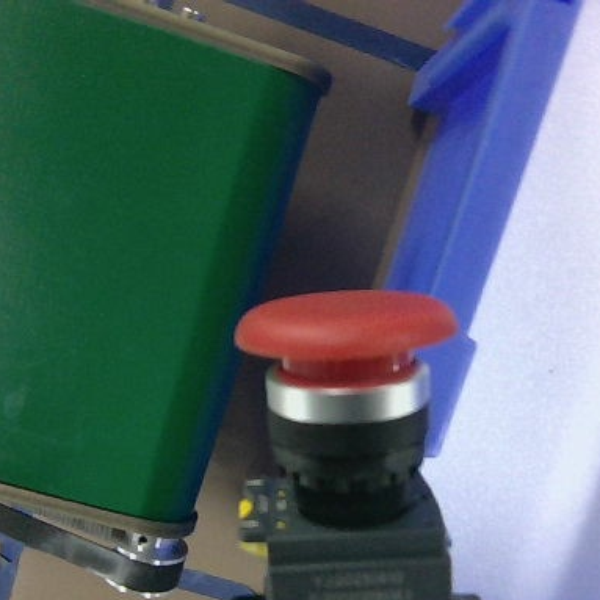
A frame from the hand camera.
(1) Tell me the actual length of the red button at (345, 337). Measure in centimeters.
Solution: 3.7 centimeters or so.
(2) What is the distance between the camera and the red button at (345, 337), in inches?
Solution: The depth is 4.8 inches.
